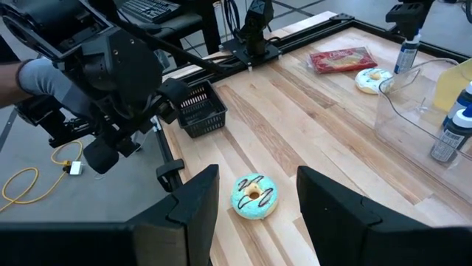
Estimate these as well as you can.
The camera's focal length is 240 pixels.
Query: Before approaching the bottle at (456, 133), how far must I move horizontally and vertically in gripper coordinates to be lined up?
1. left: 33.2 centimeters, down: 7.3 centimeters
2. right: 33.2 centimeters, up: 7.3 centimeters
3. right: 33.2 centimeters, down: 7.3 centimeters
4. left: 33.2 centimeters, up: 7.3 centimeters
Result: 3. right: 33.2 centimeters, down: 7.3 centimeters
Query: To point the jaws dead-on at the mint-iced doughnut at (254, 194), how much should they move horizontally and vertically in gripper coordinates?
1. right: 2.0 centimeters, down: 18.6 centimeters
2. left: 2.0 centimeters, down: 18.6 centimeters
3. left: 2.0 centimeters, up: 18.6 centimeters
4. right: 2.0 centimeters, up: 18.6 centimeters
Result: 1. right: 2.0 centimeters, down: 18.6 centimeters
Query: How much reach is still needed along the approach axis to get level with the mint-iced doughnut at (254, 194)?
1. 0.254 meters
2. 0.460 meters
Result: 1. 0.254 meters
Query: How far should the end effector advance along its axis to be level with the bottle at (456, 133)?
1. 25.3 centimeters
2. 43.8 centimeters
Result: 1. 25.3 centimeters
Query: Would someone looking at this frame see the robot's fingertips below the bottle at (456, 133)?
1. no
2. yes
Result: 2. yes
